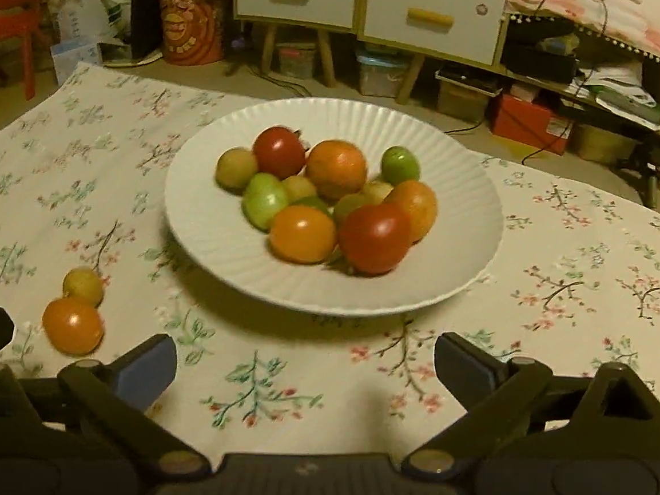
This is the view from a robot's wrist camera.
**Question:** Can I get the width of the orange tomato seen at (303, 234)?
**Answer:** 1.4 in

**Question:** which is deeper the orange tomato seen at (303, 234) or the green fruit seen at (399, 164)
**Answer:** The green fruit

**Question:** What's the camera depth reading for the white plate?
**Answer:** 9.2 in

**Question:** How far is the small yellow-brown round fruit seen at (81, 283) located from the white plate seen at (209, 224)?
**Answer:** 3.2 in

